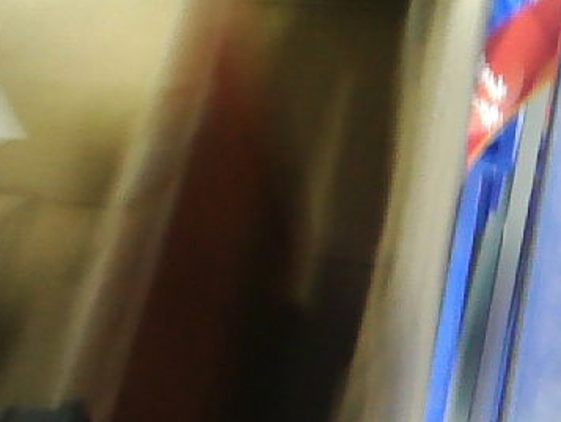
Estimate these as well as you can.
distance from camera to the box wall located at (409, 372)? (in centimeters) Round it.

14 cm

How much distance separates the camera from the surface at (8, 370)? (in centimeters) Round it.

34 cm

Judging by depth only, is the surface at (118, 298) nearer to the viewer than the surface at (530, 292)? Write 1 for yes and 0 for no.

1

closer to camera: the surface at (417, 248) or the surface at (332, 18)?

the surface at (417, 248)

From this vantage point, how far off is the surface at (390, 244)? (in centimeters) Round it.

16 cm

The surface at (359, 372) is how far from the camera? (in centimeters) Round it.

15 cm

Give the 3D distance separating the surface at (332, 18) and the box wall located at (409, 372). (in centimeters) Round it.

31 cm

